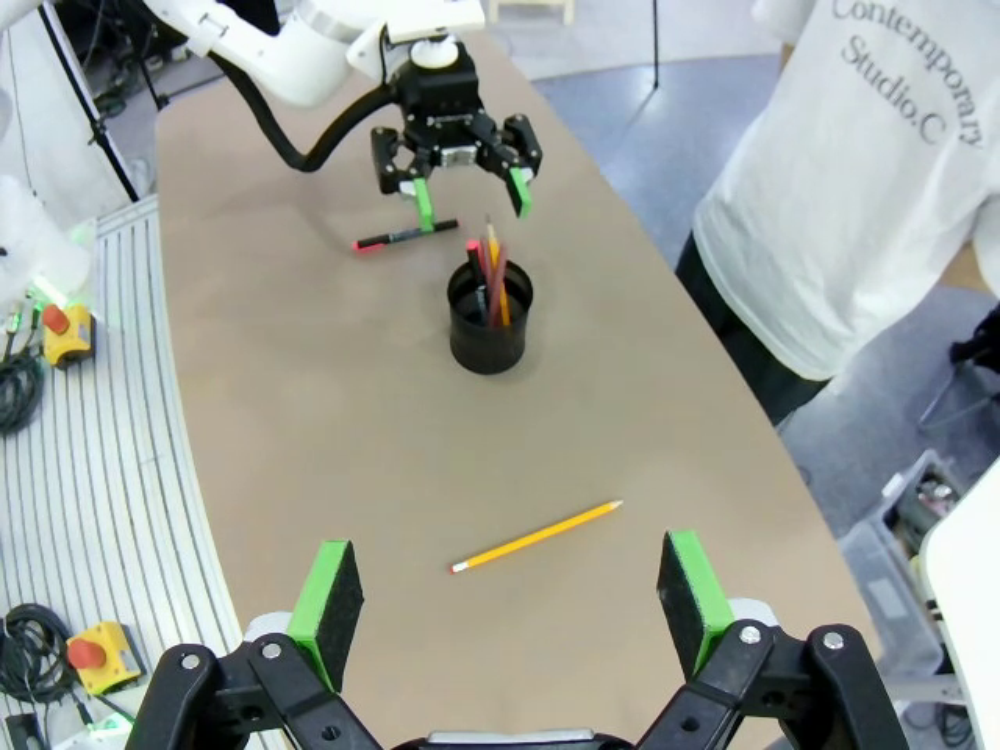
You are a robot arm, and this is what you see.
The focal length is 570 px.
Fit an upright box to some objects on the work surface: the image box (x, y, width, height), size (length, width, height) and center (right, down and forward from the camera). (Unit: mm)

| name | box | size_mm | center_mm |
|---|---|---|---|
| black pen holder | [447, 262, 86, 113] | [83, 83, 92] | [-11, -52, 579] |

